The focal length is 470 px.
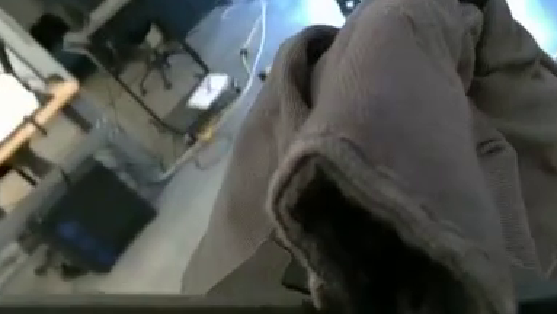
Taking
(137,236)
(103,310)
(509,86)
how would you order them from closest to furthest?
(103,310), (509,86), (137,236)

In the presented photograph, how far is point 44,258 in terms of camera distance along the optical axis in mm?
3223

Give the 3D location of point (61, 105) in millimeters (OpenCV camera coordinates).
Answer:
(-1303, -316, 2901)

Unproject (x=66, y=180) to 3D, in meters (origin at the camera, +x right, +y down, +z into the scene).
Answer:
(-1.237, 0.136, 2.838)

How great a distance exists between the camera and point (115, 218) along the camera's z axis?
2926 mm

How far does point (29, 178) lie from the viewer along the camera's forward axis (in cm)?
311.0

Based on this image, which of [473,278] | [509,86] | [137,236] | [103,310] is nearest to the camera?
[103,310]

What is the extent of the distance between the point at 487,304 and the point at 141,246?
3.059 metres

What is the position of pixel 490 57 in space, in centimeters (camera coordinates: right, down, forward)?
(6.0, -2.8, 12.7)

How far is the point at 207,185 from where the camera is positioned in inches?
118.22

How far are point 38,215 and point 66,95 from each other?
718 mm

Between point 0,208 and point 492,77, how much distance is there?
11.160 ft

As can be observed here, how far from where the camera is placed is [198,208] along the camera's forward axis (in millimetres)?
2868

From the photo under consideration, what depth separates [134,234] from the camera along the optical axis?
3.009 metres

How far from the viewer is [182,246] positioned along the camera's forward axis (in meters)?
2.700

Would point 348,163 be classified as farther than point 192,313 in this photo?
Yes

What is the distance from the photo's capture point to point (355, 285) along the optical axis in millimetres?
71

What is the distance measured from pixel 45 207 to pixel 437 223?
3.027m

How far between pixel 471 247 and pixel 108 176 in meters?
2.995

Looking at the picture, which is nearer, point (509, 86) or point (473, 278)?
point (473, 278)

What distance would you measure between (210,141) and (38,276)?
4.791 ft

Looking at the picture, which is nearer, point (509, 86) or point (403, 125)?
point (403, 125)

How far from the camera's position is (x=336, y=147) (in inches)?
2.63
